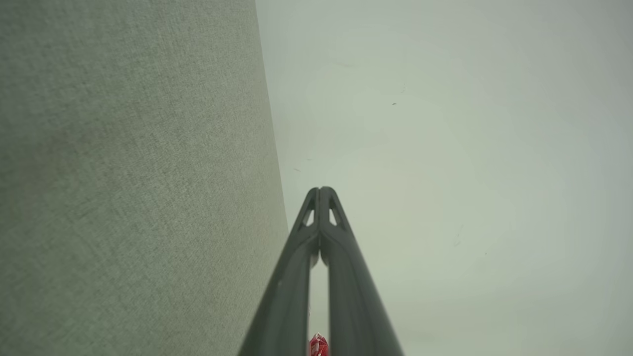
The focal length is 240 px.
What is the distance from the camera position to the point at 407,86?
41.1cm

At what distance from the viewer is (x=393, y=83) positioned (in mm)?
414

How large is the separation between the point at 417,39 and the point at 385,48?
5.1 centimetres

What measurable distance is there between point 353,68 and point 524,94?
29.1cm

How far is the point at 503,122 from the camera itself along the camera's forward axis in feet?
1.317

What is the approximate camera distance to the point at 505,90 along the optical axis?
385 millimetres

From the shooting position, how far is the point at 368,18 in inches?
15.16

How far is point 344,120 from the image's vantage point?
0.458 metres

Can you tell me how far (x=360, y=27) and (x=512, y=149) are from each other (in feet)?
1.118

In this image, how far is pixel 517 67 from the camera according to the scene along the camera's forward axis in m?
0.371

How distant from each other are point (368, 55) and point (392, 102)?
0.089m

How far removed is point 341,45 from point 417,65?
13.4 cm

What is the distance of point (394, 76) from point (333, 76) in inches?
4.22

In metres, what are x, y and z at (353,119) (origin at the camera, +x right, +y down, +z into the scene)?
(0.069, -0.130, 0.451)

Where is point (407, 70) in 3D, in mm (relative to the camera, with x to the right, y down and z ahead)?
(154, -201, 403)

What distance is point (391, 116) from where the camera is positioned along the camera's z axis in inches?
17.10

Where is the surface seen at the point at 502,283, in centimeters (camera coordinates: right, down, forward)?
(42.6, 21.9, 53.2)

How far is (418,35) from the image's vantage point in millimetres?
381
